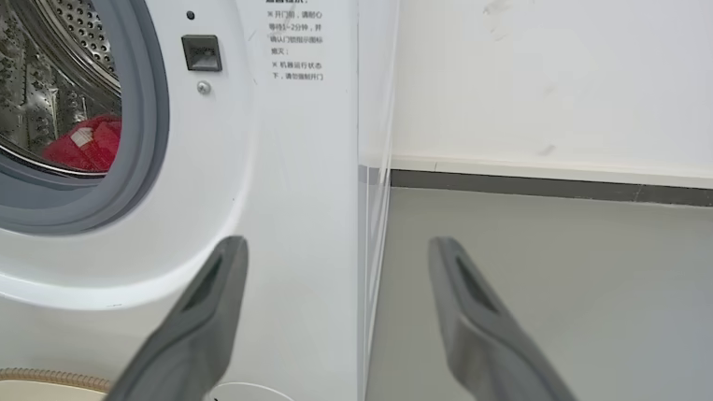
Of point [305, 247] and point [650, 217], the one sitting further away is point [650, 217].
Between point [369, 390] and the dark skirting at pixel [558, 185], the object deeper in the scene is the dark skirting at pixel [558, 185].
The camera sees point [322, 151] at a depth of 29 centimetres.
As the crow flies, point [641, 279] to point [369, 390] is 50 centimetres.
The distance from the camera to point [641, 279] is 78 centimetres.
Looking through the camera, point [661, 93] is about 83 centimetres away.
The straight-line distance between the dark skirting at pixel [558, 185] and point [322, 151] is 79 centimetres.
